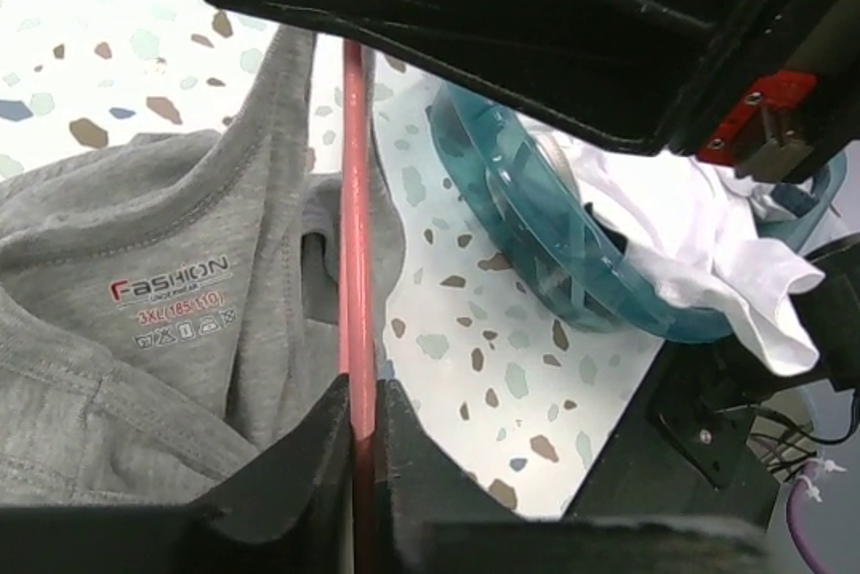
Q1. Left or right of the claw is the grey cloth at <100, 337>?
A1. Left, that's it.

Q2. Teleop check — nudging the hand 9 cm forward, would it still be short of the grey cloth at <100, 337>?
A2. No.

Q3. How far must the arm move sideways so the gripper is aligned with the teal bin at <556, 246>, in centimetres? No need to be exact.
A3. From here, 9 cm to the right.

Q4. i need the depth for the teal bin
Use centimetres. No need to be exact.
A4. Looks like 32 cm.

